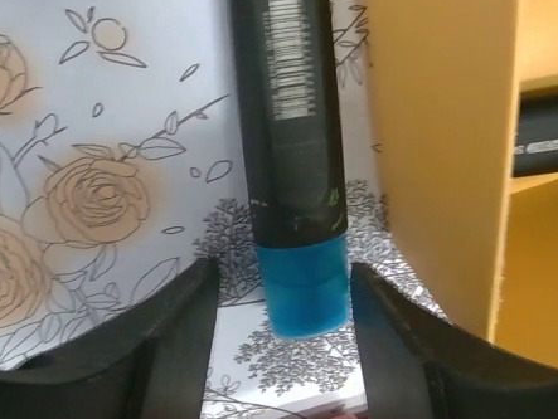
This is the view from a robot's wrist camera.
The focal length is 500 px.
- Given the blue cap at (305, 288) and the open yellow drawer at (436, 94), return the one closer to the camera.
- The open yellow drawer is nearer the lens.
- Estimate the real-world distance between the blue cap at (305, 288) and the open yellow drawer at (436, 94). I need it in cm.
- Just about 6.6 centimeters.
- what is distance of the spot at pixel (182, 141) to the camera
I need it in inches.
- I'd estimate 5.2 inches.
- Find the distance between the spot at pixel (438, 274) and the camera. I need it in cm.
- Approximately 12.4 centimeters.
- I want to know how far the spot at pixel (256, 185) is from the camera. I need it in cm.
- Its depth is about 13.1 centimeters.
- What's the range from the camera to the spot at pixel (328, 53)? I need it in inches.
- About 4.7 inches.
